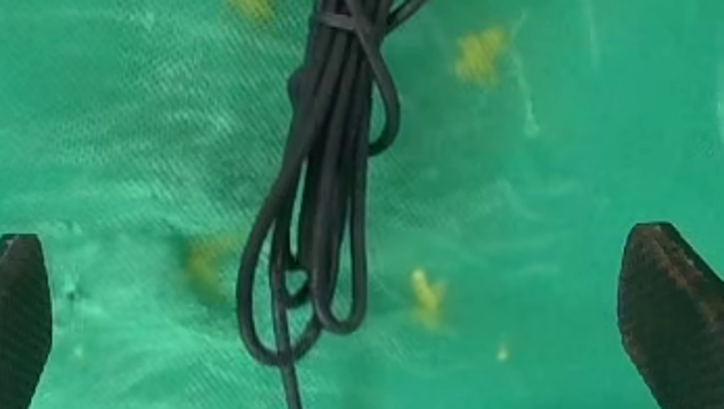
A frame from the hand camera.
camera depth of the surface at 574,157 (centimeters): 22
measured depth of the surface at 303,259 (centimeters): 20
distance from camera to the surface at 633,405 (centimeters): 25
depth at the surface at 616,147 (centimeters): 23
